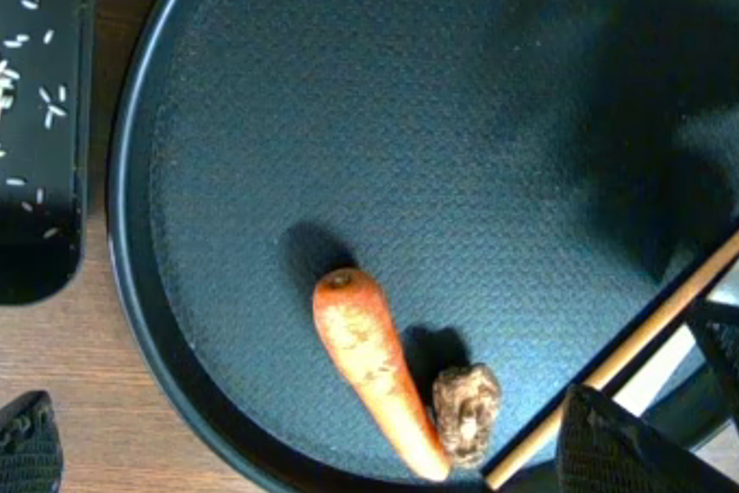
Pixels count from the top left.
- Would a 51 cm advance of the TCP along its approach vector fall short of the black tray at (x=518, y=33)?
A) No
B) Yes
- A) No
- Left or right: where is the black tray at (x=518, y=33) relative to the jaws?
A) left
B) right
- B) right
